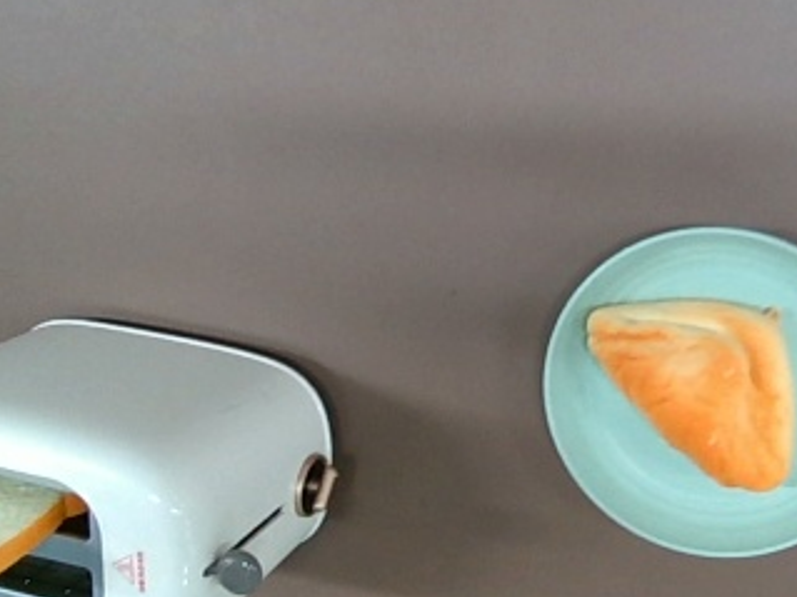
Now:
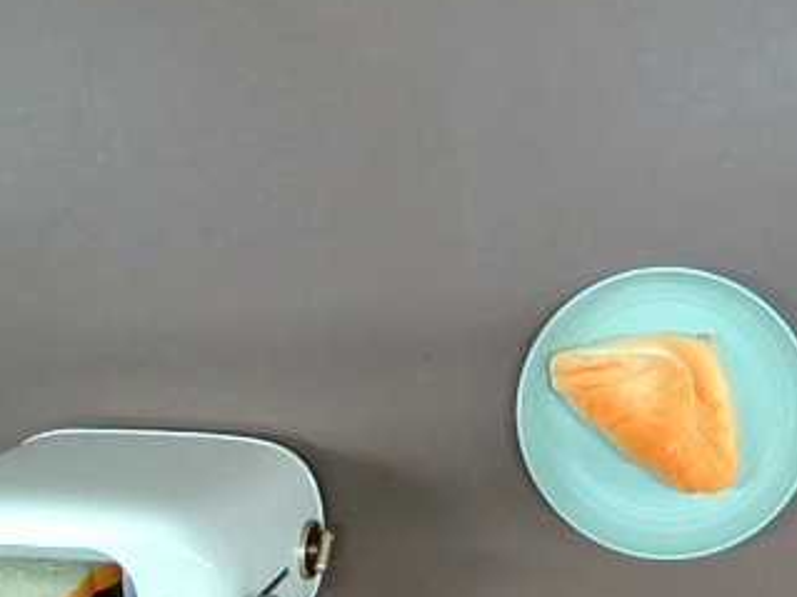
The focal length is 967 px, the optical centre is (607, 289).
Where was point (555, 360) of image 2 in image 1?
[594, 319]
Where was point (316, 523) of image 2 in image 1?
[320, 457]
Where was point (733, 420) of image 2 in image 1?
[792, 414]
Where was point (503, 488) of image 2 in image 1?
[526, 445]
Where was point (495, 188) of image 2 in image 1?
[547, 108]
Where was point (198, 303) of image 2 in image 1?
[214, 201]
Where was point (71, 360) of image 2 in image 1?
[84, 246]
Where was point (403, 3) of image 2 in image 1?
out of view
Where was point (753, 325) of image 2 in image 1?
out of view
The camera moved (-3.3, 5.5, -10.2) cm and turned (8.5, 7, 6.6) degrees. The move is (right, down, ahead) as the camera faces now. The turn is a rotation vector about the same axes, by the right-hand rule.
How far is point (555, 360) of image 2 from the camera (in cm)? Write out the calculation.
Match in image 1: (594, 319)
Lens distortion: small
Corrected for the turn = (594, 319) rotated by (-8.5, -7, -6.6) degrees = (486, 473)
Disparity in y = 473 - 360 = 113 px
Pixels from centre = 473 - 289 = 184 px
Depth = (focal length * move down - pixels from centre * move ahead) / disparity = (967 * 5.5 - 184 * (-10.2)) / 113 = (5318.5 - (-1876.8)) / 113 = 7195.3 / 113 = 63.7 cm
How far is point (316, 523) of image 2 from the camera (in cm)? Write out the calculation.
Match in image 1: (320, 457)
Lens distortion: small
Corrected for the turn = (320, 457) rotated by (-8.5, -7, -6.6) degrees = (203, 664)
Disparity in y = 664 - 523 = 141 px
Pixels from centre = 664 - 289 = 375 px
Depth = (focal length * move down - pixels from centre * move ahead) / disparity = (967 * 5.5 - 375 * (-10.2)) / 141 = (5318.5 - (-3825)) / 141 = 9143.5 / 141 = 64.8 cm
